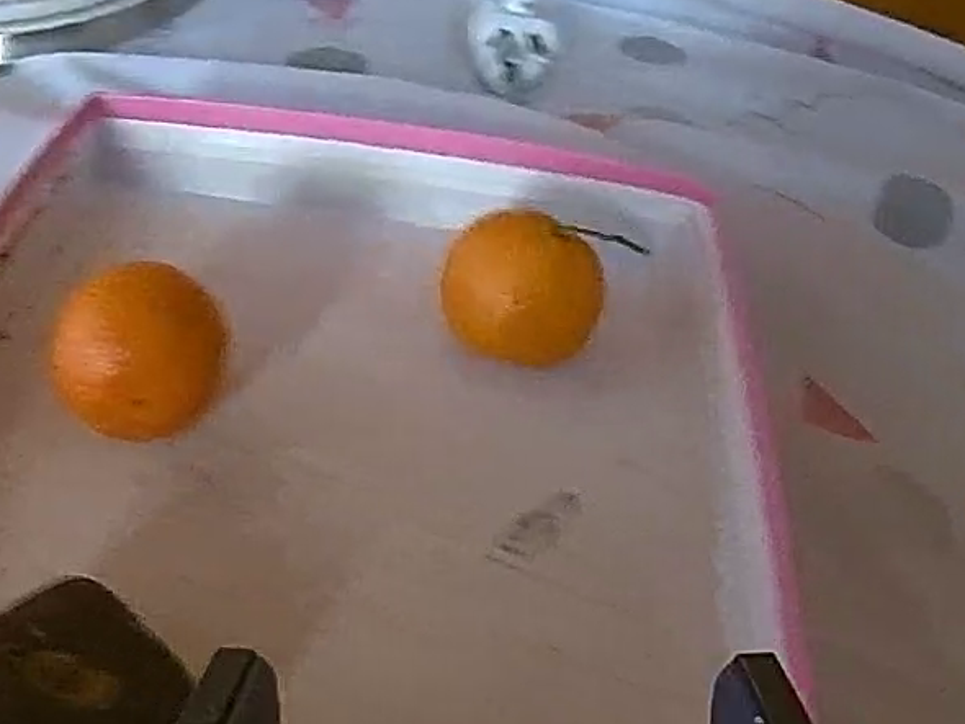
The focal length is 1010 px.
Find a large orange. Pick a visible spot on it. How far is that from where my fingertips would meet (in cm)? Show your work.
Where the fingertips would meet: pixel (487, 665), depth ≈ 13.1 cm
Large orange: pixel (139, 339), depth ≈ 19.8 cm
Ahead = object depth − fingertip depth = 19.8 − 13.1 = 6.7 cm
Right of the fingertips ≈ -7.1 cm
Down from the fingertips ≈ -4.8 cm
Distance = √(ahead² + right² + down²) = √(6.7² + (-7.1)² + (-4.8)²) = 10.9 cm
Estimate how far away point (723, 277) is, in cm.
25.2
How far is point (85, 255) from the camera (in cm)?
26.0
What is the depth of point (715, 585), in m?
0.215
